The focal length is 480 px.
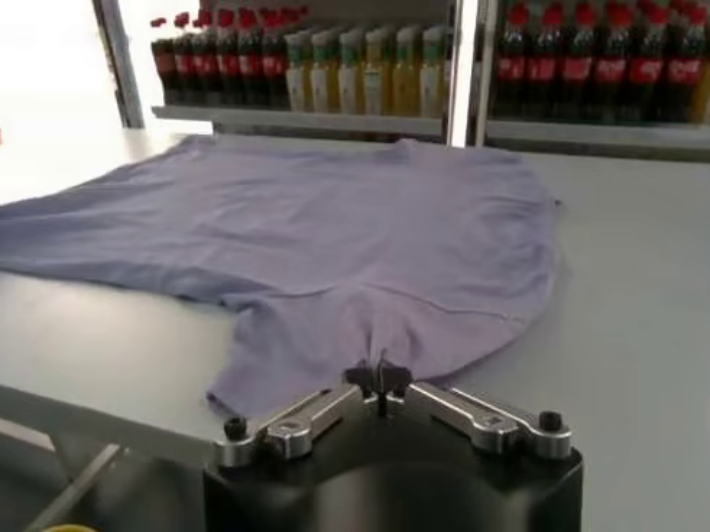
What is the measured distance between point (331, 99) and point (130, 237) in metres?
0.913

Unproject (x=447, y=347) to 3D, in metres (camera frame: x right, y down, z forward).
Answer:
(0.061, 0.053, 0.313)

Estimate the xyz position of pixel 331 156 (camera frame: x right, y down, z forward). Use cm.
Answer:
(-3.2, -15.3, 67.6)

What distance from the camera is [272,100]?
1344 mm

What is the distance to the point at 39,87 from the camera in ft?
7.842

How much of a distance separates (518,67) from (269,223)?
0.860 meters

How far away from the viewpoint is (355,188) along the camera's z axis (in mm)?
574

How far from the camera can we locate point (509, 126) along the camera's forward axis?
1.132 meters

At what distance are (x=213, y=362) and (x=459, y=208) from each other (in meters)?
0.303

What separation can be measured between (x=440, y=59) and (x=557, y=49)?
26.4 centimetres

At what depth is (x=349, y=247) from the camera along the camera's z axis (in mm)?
443

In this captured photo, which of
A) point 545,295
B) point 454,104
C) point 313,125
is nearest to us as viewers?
point 545,295

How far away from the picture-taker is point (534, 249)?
16.63 inches

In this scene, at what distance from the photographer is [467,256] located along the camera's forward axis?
41.8cm

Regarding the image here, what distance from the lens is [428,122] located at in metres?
1.189

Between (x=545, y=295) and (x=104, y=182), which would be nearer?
(x=545, y=295)

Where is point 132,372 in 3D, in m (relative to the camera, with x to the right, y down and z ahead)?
(-0.146, 0.070, 0.316)

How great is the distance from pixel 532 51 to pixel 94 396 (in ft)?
3.673

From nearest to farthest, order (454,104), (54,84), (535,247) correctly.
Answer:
1. (535,247)
2. (454,104)
3. (54,84)

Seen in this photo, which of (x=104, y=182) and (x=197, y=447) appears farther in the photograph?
(x=104, y=182)

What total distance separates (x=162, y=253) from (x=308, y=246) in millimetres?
133

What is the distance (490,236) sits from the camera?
449 mm

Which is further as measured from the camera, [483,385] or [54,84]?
[54,84]
